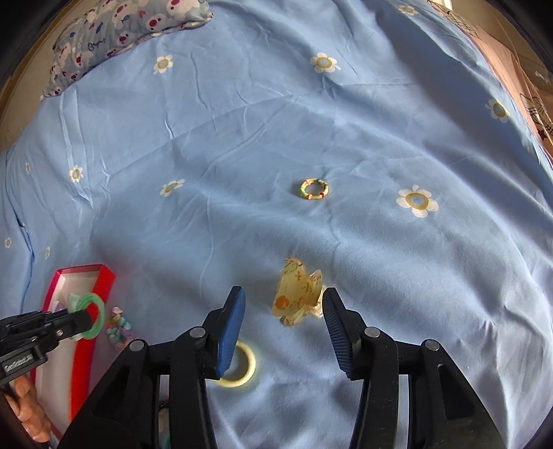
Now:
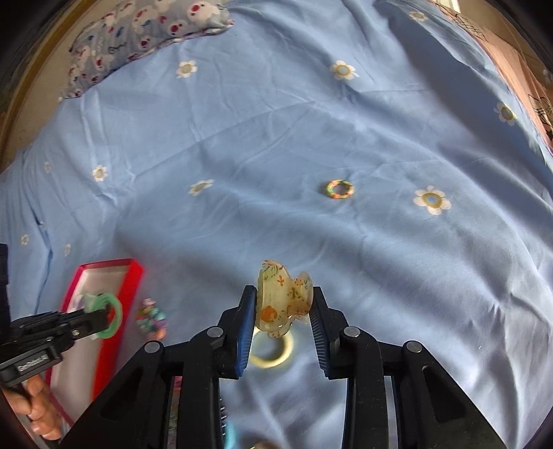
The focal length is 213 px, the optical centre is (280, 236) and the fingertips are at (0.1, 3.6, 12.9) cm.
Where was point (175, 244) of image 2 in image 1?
[144, 249]
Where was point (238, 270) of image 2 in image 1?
[203, 278]
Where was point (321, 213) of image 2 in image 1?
[292, 216]
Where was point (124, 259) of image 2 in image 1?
[97, 265]
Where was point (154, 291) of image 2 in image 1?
[123, 298]
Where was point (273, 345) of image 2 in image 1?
[237, 363]
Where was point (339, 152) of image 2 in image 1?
[317, 149]
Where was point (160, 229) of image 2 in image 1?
[131, 232]
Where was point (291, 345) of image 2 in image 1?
[254, 365]
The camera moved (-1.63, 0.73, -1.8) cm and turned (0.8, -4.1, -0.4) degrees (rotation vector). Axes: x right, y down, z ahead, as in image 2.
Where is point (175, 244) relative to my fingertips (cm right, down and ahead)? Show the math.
In image 1: (144, 249)
Lens distortion: too large to triangulate
Estimated depth ~ 24.6 cm
Right of the camera ~ -13.4 cm
Down from the camera ~ 1.0 cm
Offset = (right, down, depth) - fingertips = (-13.4, 1.0, 24.6) - (0.1, 3.6, 12.9) = (-13.5, -2.6, 11.7) cm
If I closed now, would that point be between the fingertips? no
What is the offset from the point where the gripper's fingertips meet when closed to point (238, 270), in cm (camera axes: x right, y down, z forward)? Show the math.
In image 1: (203, 278)
Lens distortion: too large to triangulate
Estimated depth ~ 19.2 cm
Right of the camera = (x - centre x) * depth / focal length = (238 - 280) * 19.2 / 213 = -3.8 cm
Down from the camera = (y - centre y) * depth / focal length = (270 - 236) * 19.2 / 213 = 3.1 cm
Offset = (right, down, depth) - fingertips = (-3.8, 3.1, 19.2) - (0.1, 3.6, 12.9) = (-3.9, -0.5, 6.3) cm
If I closed now, would that point be between the fingertips? no
